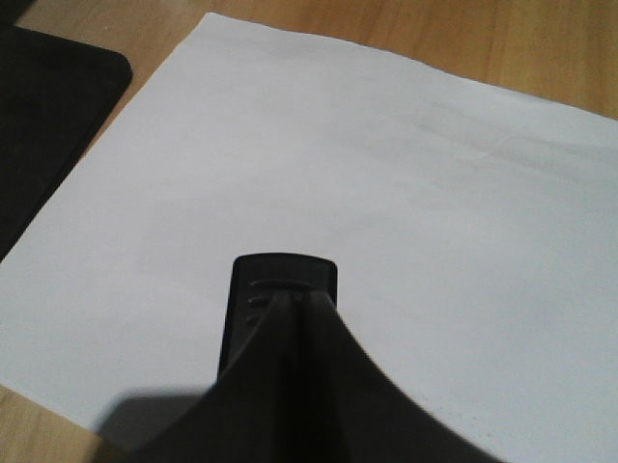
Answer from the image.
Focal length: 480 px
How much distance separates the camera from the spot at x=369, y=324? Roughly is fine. 199 mm
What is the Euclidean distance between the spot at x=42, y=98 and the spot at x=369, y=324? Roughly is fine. 204 mm
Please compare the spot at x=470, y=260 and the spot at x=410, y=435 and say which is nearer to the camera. the spot at x=410, y=435
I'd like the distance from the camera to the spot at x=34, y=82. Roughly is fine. 258 mm
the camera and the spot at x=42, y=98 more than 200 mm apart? yes
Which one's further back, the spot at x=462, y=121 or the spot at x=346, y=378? the spot at x=462, y=121
